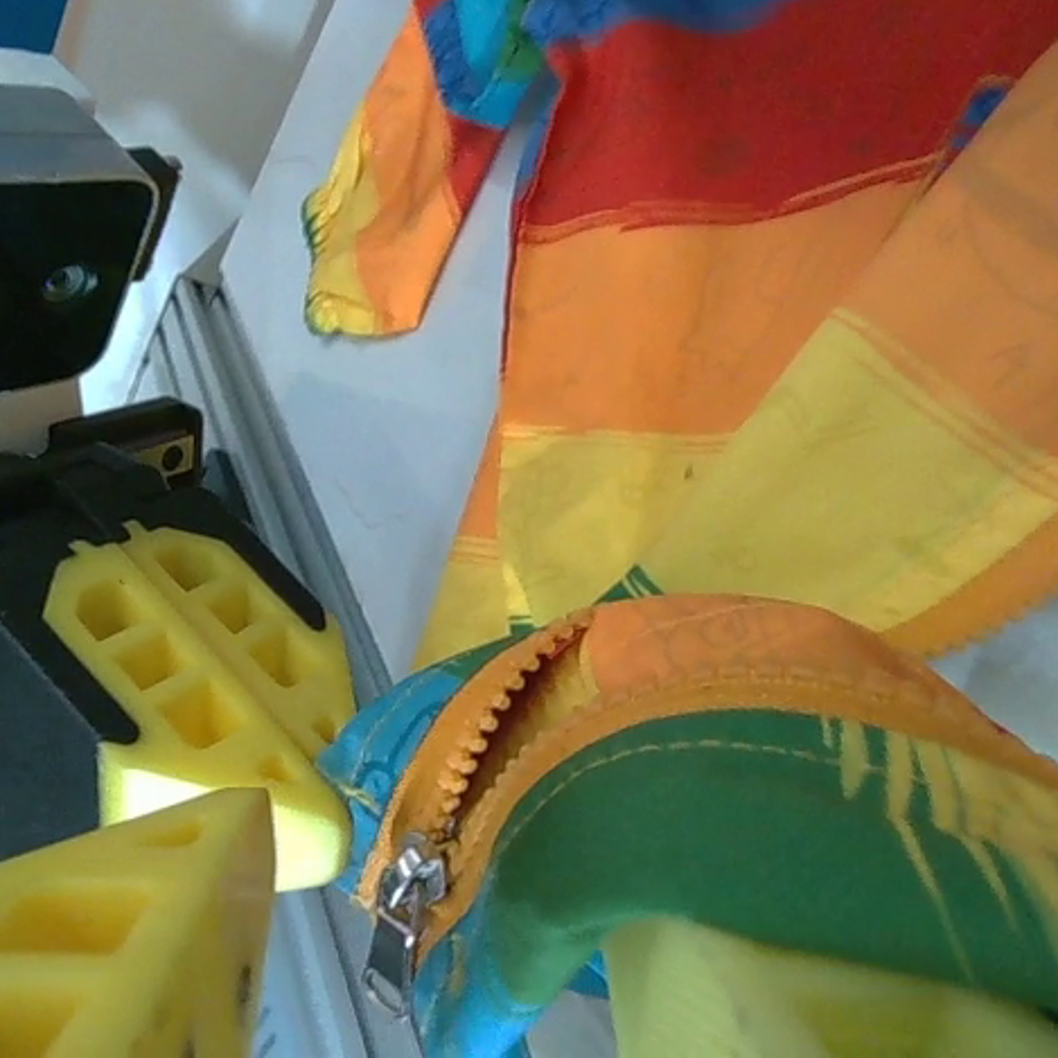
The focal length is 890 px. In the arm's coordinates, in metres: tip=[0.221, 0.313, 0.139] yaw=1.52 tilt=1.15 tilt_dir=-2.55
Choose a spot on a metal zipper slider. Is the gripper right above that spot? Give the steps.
Metal zipper slider: pixel (407, 901)
Where the gripper would land: (976, 837)
Gap right in the picture ≈ -0.025 m
Gap up in the picture ≈ -0.008 m
Picture right, in the arm's axes = (cos(yaw), sin(yaw)) = (cos(1.52), sin(1.52)) = (0.051, 0.999)
Picture up, in the arm's axes = (-sin(yaw), cos(yaw)) = (-0.999, 0.051)
Move = gap right * picture right + gap up * picture up = -0.025 * (0.051, 0.999) + (-0.008) * (-0.999, 0.051) = (0.007, -0.025) m
New position = tip + move = (0.221, 0.313) + (0.007, -0.025) = (0.228, 0.288) m
Length of the move = sqrt(0.007^2 + (-0.025)^2) = 0.026 m
Lined up (within 0.02 m)? 0.026 >= 0.02, so no
